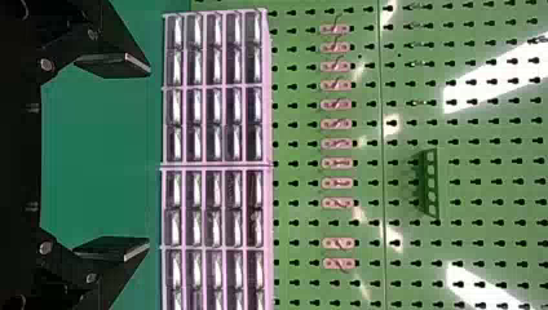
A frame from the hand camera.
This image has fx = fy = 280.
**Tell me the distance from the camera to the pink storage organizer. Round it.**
In camera coordinates, the pink storage organizer has a depth of 56 centimetres.

